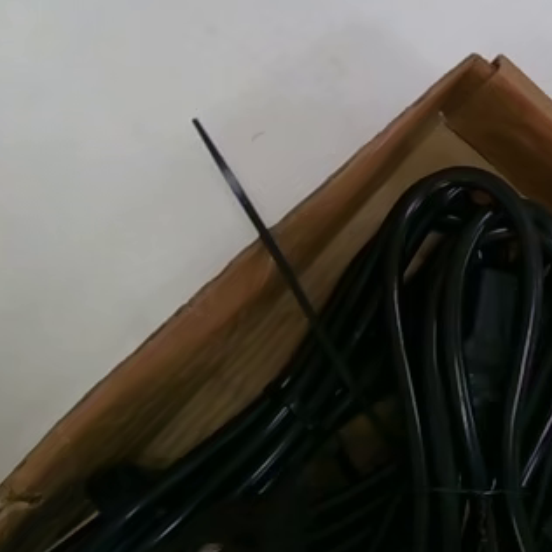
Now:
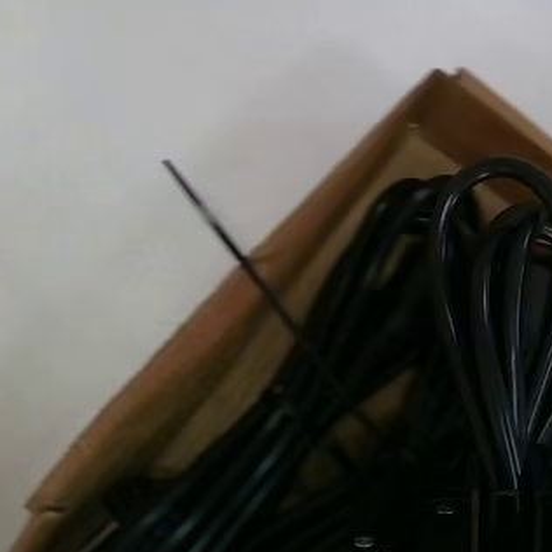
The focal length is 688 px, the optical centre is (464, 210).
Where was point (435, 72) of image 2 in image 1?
[474, 57]
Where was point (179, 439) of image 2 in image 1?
[168, 428]
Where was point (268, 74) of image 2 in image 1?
[293, 47]
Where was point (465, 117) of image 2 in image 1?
[500, 109]
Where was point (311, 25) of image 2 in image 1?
out of view
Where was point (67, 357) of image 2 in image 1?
[55, 331]
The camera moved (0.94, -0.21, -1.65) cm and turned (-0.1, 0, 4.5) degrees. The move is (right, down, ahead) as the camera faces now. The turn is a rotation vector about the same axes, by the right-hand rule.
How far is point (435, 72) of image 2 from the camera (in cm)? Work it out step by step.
Match in image 1: (474, 57)
Lens distortion: small
Without the rotation = (474, 57) rotated by (0.1, 0, -4.5) degrees = (462, 55)
Disparity in x = 462 − 435 = 27 px
Pixels from centre = 462 − 464 = -2 px
Depth = (focal length × move right − pixels from centre × move ahead) ÷ disparity = (688 × 0.94 − (-2) × (-1.65)) ÷ 27 = (646.72 − 3.3) ÷ 27 = 643.42 ÷ 27 = 23.8 cm
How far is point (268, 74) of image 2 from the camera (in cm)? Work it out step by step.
Match in image 1: (293, 47)
Lens distortion: small
Without the rotation = (293, 47) rotated by (0.1, 0, -4.5) degrees = (281, 60)
Disparity in y = 60 − 74 = -14 px
Pixels from centre = 60 − 210 = -150 px
Depth = (focal length × move down − pixels from centre × move ahead) ÷ disparity = (688 × (-0.21) − (-150) × (-1.65)) ÷ (-14) = (-144.48 − 247.5) ÷ (-14) = -391.98 ÷ (-14) = 28.0 cm
